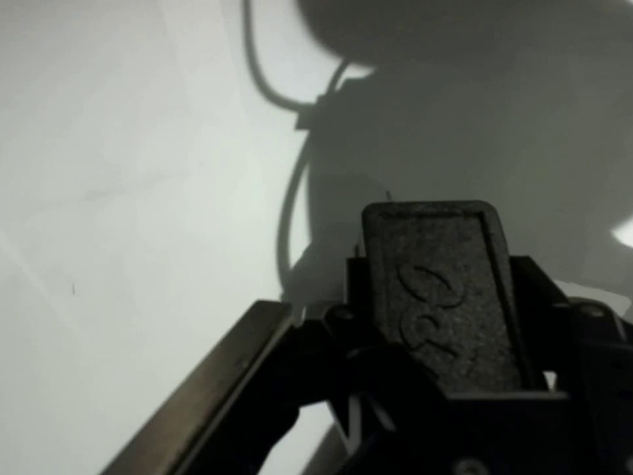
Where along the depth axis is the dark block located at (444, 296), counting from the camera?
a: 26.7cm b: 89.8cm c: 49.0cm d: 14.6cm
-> d
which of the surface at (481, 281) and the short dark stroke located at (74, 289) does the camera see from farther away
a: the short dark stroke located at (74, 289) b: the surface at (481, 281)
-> a
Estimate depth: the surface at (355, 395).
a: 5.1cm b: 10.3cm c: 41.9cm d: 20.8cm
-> b
